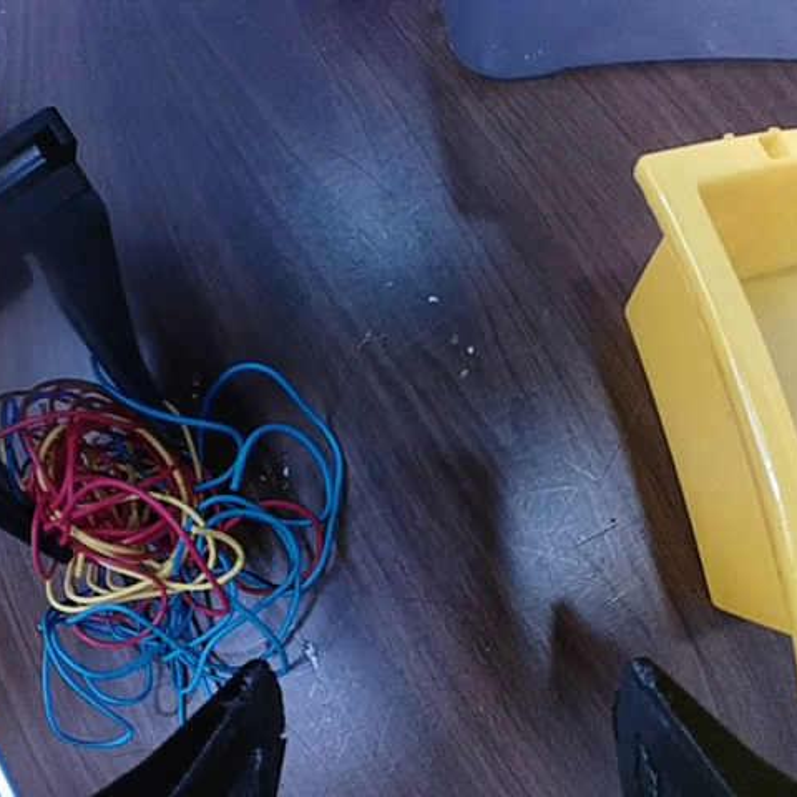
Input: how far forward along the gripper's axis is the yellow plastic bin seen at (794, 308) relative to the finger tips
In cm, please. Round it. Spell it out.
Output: Eleven centimetres
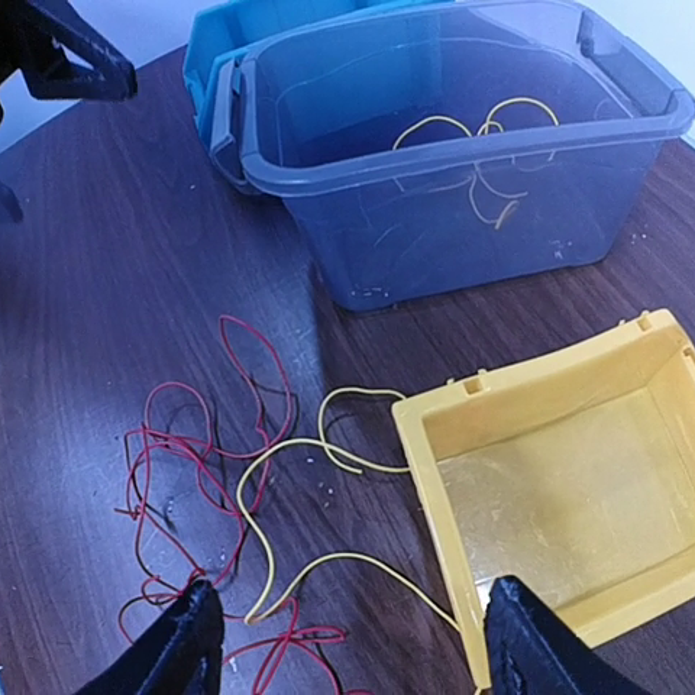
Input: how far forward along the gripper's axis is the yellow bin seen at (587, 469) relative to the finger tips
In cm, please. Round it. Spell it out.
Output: Thirteen centimetres
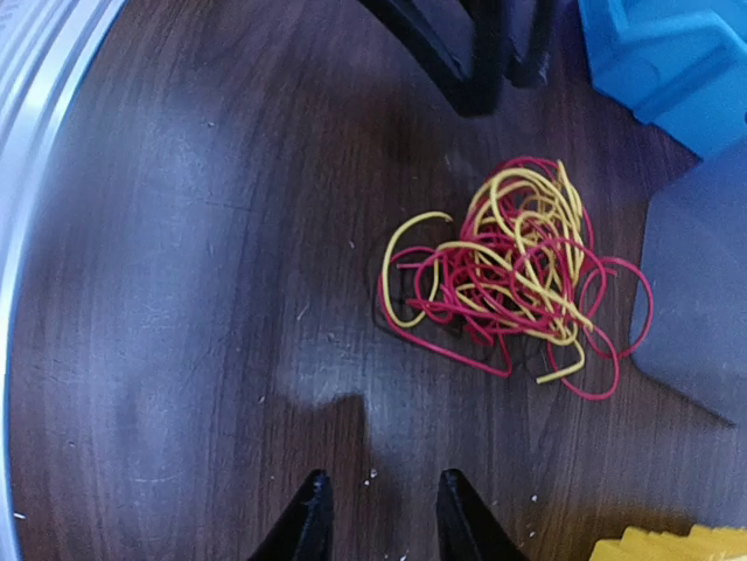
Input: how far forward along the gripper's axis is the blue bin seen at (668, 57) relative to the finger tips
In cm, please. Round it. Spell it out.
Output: Sixteen centimetres
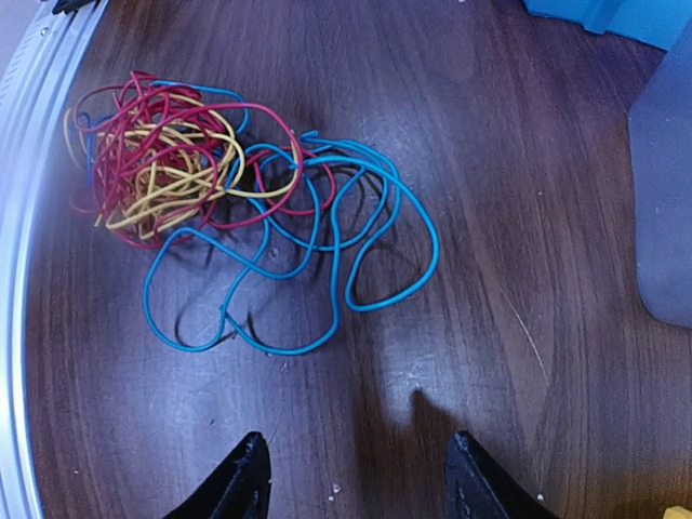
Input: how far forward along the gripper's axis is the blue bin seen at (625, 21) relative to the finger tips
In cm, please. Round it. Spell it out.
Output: Fifteen centimetres
